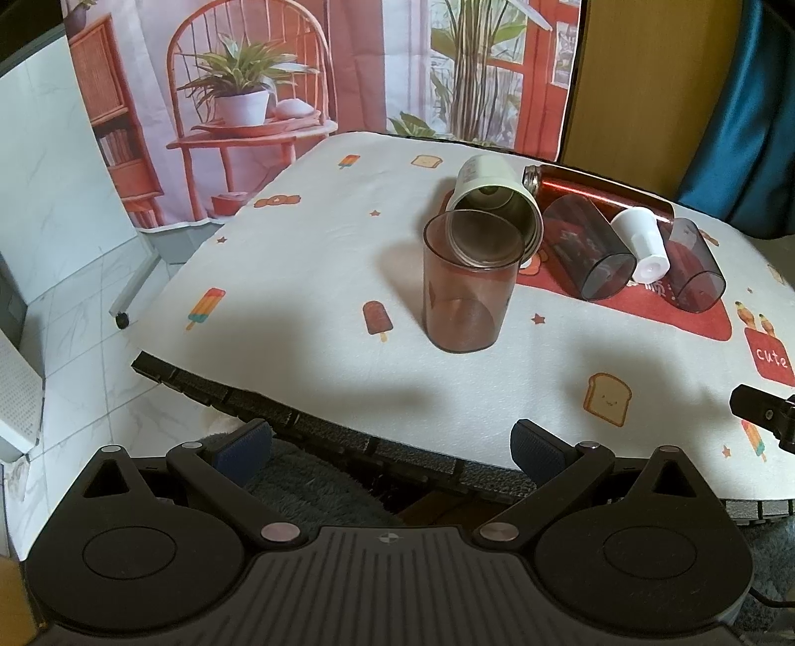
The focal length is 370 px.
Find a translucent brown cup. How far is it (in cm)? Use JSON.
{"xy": [473, 252], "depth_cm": 22.2}
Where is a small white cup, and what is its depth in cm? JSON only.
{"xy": [636, 225], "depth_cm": 31.6}
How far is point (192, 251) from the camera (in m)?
1.091
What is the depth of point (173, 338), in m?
0.300
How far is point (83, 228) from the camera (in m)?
1.212
